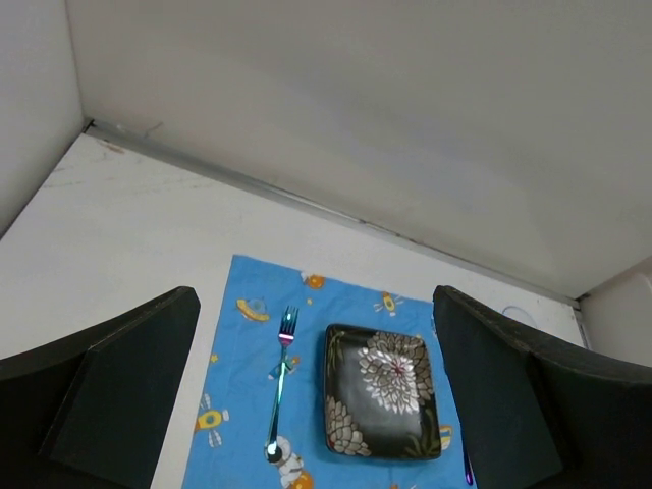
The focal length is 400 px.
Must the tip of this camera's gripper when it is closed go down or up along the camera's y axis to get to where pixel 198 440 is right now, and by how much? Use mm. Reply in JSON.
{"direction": "down", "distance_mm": 221}

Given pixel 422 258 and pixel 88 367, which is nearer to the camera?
pixel 88 367

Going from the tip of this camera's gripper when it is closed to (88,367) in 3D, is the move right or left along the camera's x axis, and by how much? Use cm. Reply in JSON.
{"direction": "left", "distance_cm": 4.5}

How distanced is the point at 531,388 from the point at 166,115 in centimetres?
71.6

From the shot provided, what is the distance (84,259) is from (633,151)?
87.1 centimetres

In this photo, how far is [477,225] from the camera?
81.9 cm

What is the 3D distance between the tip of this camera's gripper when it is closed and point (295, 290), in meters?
0.52

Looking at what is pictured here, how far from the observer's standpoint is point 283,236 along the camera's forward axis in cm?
72.0

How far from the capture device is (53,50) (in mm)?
546

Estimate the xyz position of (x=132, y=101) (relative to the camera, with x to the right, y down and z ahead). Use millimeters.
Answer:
(-324, -246, 653)

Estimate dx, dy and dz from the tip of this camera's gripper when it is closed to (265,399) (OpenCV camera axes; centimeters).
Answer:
(-8.2, 19.1, 40.2)

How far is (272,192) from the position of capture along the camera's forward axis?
0.77 m

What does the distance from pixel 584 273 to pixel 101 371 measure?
1.05 m

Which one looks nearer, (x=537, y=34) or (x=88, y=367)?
(x=88, y=367)

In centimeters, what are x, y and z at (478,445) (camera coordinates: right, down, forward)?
(4.0, 5.3, 10.7)

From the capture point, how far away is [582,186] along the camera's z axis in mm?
718

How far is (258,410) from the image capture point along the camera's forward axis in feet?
1.77

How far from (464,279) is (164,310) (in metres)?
0.80

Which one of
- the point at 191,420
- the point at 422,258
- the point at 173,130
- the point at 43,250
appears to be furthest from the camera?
the point at 422,258

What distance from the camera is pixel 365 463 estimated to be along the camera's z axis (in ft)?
1.83

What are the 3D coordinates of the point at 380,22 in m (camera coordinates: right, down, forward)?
(0.069, -0.302, 0.526)

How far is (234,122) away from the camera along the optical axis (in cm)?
67.1

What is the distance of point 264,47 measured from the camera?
1.853 ft

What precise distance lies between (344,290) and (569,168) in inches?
17.57

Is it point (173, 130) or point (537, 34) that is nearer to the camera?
point (537, 34)

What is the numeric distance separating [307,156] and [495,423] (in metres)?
0.66

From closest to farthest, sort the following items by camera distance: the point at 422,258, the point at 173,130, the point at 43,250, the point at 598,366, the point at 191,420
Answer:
the point at 598,366
the point at 191,420
the point at 43,250
the point at 173,130
the point at 422,258
